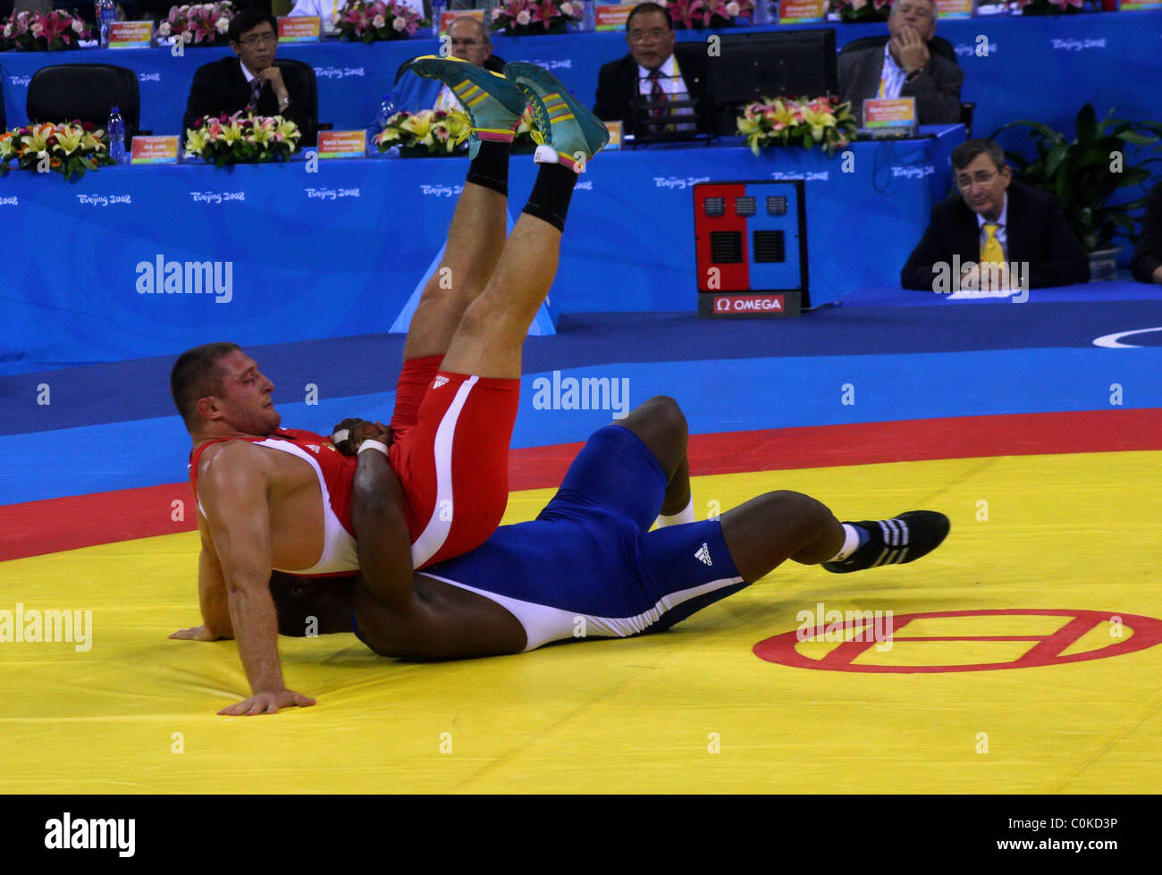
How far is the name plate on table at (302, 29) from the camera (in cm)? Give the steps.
Endpoints: (277, 29), (321, 29)
Actual size ≈ 27.4 cm
Size in pixels = 321 - 277 = 44 px
Focal length ≈ 1690 px
Depth = focal length · actual size / size in pixels = 1690 · 27.4 / 44 = 1052.4 cm
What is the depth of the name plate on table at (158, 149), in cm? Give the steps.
Endpoints: (131, 149), (179, 149)
Actual size ≈ 26.4 cm
Size in pixels = 179 - 131 = 48 px
Depth = focal length · actual size / size in pixels = 1690 · 26.4 / 48 = 929.5 cm
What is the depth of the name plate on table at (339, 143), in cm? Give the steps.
Endpoints: (317, 145), (367, 143)
Actual size ≈ 26.7 cm
Size in pixels = √((367 - 317)² + (145 - 143)²) = 50 px
Depth = focal length · actual size / size in pixels = 1690 · 26.7 / 50 = 902.5 cm
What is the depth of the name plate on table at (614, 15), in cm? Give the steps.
Endpoints: (594, 5), (635, 4)
Actual size ≈ 24.1 cm
Size in pixels = √((635 - 594)² + (5 - 4)²) = 41 px
Depth = focal length · actual size / size in pixels = 1690 · 24.1 / 41 = 993.4 cm
